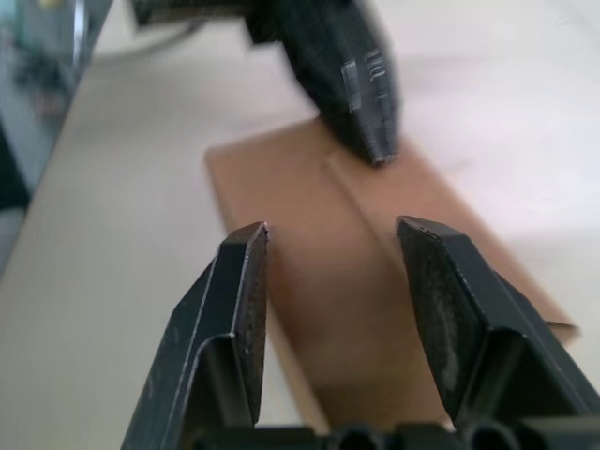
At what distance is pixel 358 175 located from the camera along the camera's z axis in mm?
127

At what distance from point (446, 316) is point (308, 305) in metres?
0.036

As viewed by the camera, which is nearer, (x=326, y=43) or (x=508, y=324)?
(x=508, y=324)

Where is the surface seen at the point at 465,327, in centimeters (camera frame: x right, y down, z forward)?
(2.9, 1.8, 6.3)

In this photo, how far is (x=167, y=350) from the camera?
5.9 cm

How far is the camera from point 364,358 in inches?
3.36

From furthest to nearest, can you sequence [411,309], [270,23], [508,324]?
[270,23]
[411,309]
[508,324]

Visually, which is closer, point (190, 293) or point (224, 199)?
point (190, 293)

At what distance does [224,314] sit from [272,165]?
6.6cm

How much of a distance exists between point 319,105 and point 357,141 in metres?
0.019

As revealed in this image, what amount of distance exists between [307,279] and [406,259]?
0.088 feet

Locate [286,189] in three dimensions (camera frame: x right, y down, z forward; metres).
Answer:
(-0.004, -0.011, 0.113)

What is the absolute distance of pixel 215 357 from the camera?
6.0cm

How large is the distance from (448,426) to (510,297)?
3.0 centimetres

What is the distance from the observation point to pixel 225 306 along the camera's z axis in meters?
0.064

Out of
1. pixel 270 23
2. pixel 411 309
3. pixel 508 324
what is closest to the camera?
pixel 508 324

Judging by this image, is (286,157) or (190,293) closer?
(190,293)

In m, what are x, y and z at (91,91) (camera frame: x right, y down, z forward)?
(-0.140, -0.089, 0.244)

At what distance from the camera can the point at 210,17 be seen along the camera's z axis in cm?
12.8

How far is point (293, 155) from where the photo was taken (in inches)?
4.66

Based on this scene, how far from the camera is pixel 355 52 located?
0.113 m

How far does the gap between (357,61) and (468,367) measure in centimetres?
9.1

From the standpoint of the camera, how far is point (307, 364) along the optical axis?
3.39 inches
